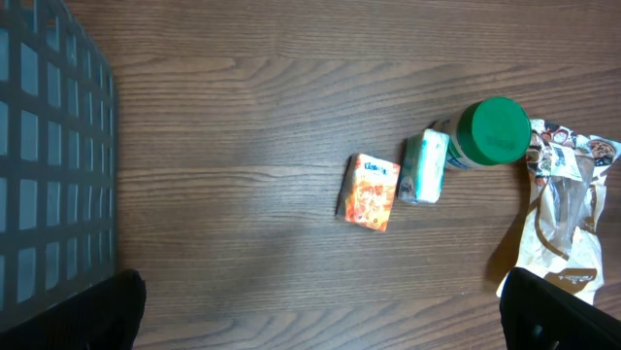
The round green lid is approximately 71 mm in width.
The physical width of the packet at (370, 185) comes out to 55 mm.
